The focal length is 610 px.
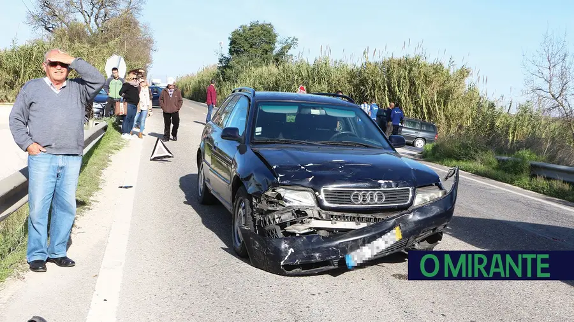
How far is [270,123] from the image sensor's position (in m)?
6.64

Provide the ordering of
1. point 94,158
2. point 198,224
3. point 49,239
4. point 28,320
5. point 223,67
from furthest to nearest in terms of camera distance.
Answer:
1. point 223,67
2. point 94,158
3. point 198,224
4. point 49,239
5. point 28,320

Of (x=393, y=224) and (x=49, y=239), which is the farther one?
(x=49, y=239)

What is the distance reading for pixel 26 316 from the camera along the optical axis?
13.5ft

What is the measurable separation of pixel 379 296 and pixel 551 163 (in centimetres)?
1182

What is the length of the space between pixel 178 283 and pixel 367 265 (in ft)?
5.38

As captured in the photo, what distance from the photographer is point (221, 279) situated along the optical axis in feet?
16.6

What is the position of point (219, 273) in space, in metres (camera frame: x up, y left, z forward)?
(-0.97, 0.58, 5.24)

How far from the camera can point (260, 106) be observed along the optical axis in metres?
6.90

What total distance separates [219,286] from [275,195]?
0.86 m

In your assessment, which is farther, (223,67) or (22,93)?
(223,67)

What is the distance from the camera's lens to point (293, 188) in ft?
16.6

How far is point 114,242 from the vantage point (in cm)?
624

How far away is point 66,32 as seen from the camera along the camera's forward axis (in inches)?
2185

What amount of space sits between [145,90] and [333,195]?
47.1 feet

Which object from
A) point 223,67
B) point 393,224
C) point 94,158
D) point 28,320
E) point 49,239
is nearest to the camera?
point 28,320

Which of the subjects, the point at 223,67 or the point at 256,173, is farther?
the point at 223,67

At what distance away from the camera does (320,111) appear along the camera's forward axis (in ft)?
22.8

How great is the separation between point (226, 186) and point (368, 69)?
76.3ft

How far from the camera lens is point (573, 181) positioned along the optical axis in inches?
478

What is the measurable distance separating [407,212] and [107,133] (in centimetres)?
1365

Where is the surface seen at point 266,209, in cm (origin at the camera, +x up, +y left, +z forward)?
(-40, 17, 507)

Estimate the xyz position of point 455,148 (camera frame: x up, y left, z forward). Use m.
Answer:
(0.36, -4.84, 17.56)
